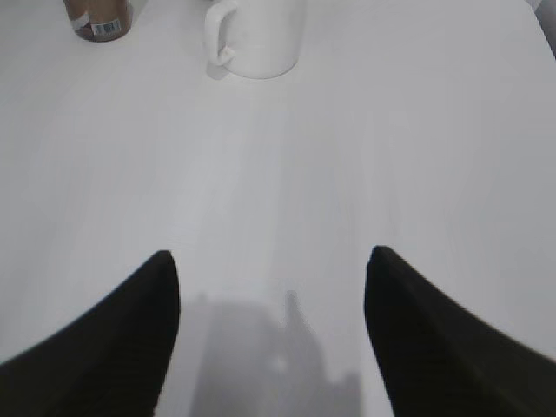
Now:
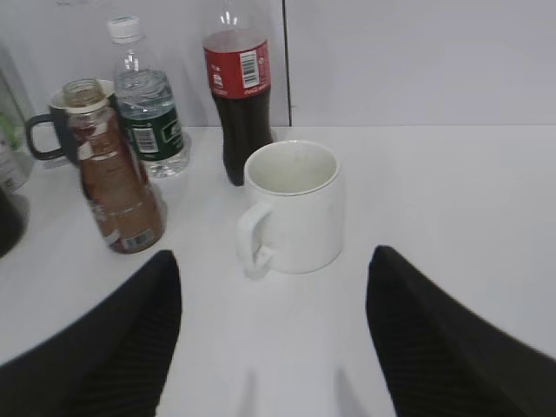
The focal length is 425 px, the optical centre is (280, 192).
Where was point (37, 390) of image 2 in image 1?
on the gripper
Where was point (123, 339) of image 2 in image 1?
on the gripper
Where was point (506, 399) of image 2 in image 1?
on the gripper
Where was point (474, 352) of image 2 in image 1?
on the gripper
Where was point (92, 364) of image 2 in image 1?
on the gripper
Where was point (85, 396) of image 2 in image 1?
on the gripper
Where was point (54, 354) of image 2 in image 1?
on the gripper
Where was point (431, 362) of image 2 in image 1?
on the gripper
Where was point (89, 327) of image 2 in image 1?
on the gripper
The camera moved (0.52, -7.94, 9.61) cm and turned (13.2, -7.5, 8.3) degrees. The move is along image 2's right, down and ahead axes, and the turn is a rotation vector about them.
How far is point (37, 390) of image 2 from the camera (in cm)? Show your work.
In image 1: it moves with the camera, so can't triangulate
Depth by eye ≈ 6.2 cm
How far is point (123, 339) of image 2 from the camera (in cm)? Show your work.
In image 1: it moves with the camera, so can't triangulate
Depth by eye ≈ 7.9 cm
